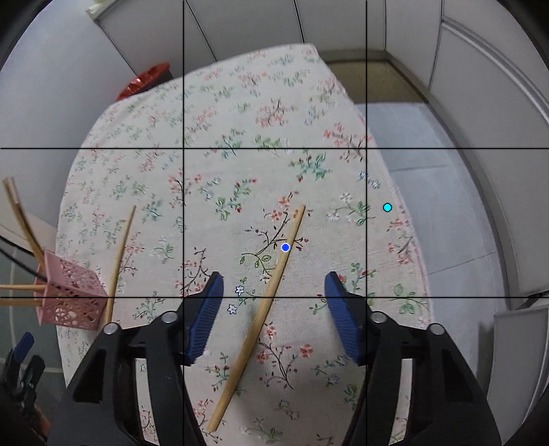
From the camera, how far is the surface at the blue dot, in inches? approx. 6.9 inches
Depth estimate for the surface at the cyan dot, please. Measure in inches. approx. 6.6 inches
